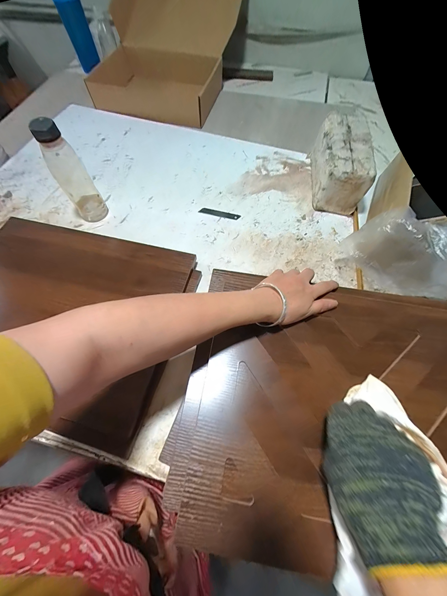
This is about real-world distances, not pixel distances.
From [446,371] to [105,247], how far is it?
0.618m

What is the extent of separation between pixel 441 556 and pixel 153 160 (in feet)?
2.735

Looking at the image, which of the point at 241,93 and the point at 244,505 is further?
the point at 241,93

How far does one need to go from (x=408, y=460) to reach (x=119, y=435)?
0.343m

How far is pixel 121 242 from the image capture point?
0.493m

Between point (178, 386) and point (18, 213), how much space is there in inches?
23.53

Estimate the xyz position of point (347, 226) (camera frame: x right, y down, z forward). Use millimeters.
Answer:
(298, -171, 555)

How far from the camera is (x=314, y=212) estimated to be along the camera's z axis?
0.571 meters

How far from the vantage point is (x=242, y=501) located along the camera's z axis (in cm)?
25.6

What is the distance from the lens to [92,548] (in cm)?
15.3

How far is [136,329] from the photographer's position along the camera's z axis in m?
0.212

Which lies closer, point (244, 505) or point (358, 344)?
point (244, 505)

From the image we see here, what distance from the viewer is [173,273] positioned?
46.1cm

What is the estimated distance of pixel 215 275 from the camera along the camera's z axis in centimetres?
40.5

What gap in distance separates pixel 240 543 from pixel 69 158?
2.176ft

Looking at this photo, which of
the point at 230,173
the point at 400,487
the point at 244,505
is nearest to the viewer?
the point at 400,487

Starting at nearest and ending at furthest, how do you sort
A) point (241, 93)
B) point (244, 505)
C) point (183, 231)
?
point (244, 505) < point (183, 231) < point (241, 93)

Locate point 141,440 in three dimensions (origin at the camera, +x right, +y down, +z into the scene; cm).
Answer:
(-12.4, 21.5, 34.9)

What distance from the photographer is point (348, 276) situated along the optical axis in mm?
493

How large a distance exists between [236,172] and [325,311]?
472 millimetres

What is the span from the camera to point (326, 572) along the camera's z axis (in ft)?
0.747

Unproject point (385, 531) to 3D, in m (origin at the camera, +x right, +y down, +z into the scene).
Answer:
(0.126, 0.181, 0.179)

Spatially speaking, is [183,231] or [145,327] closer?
[145,327]
